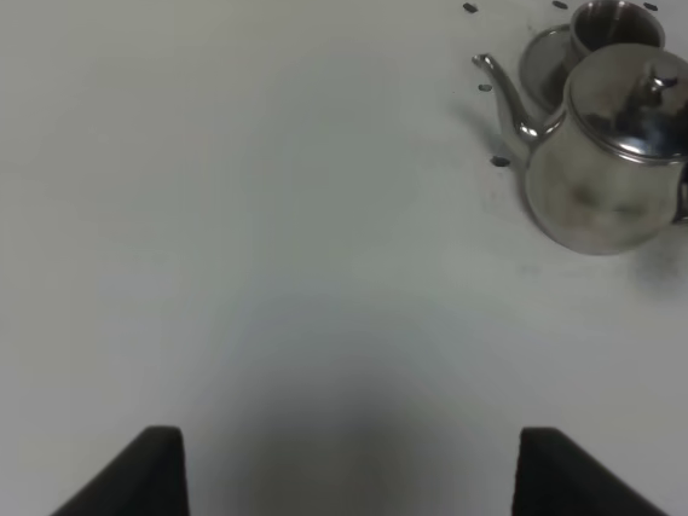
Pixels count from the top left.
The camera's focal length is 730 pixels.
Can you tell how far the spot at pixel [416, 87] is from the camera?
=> 0.475 metres
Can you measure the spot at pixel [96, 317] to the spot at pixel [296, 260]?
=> 0.106 metres
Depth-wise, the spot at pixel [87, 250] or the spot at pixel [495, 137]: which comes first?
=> The spot at pixel [87, 250]
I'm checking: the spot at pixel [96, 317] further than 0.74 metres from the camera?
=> No
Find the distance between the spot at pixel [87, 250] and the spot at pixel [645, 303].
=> 0.296 metres
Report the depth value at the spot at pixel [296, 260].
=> 0.395 metres
